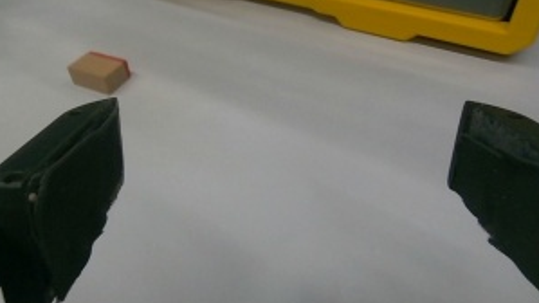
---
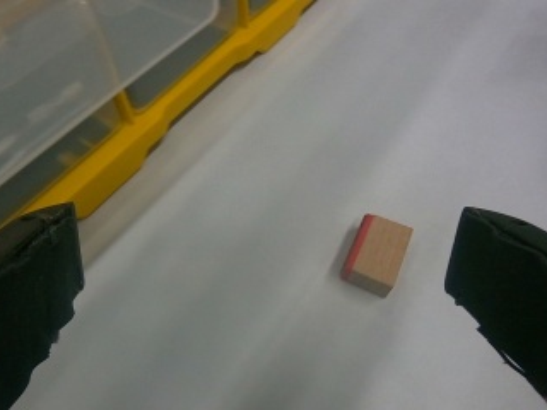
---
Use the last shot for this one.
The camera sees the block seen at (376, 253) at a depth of 180 millimetres.
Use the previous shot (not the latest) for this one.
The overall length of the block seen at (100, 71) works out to 42 millimetres.
